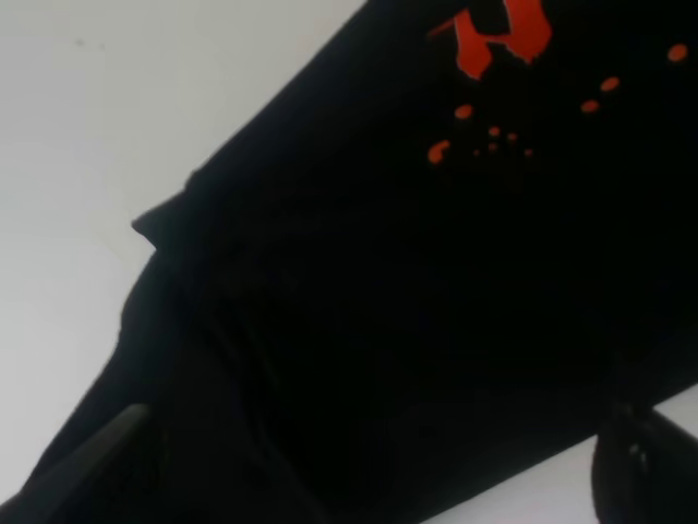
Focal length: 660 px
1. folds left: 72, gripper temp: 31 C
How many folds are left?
72 folds
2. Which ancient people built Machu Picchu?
The Inca built Machu Picchu.
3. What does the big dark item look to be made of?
It looks like soft fabric.
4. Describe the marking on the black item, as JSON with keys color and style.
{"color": "orange-red", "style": "splatter-like spots and jagged shapes"}
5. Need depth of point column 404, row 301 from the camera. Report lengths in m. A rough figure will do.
Approximately 0.24 meters.
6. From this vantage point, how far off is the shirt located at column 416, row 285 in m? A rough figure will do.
Approximately 0.23 meters.
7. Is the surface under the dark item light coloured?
Yes, it's pale.
